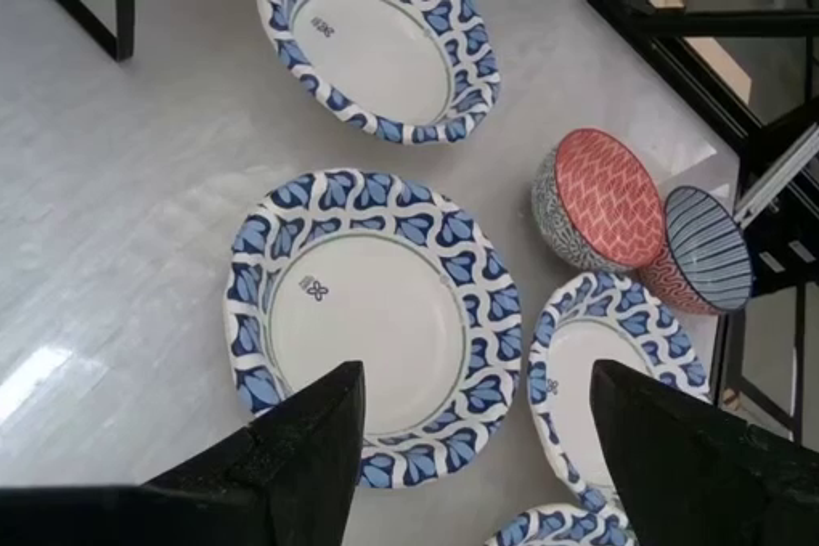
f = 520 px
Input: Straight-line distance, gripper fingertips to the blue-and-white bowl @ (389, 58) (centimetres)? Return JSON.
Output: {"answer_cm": 36.7}
